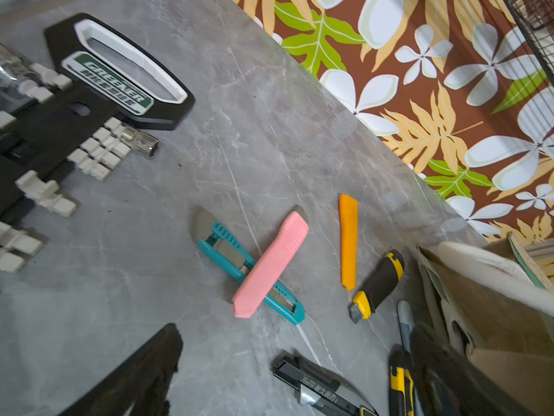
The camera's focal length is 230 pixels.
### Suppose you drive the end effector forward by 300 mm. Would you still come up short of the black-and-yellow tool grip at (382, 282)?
Nope.

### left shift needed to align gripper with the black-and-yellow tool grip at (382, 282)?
Nope.

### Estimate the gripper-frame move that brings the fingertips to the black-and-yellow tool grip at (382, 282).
135 mm right; 169 mm down; 204 mm forward.

